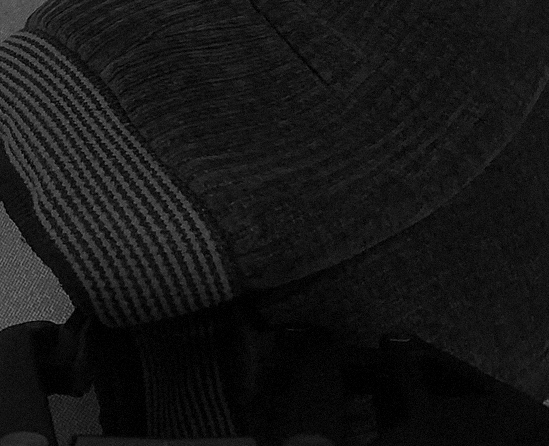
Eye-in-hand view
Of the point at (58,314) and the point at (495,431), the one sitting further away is the point at (58,314).
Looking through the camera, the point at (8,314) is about 171 mm away.
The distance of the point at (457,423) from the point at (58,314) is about 155 mm.
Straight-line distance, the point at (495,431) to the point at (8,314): 176 mm.
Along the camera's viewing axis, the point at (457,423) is 69 mm out.
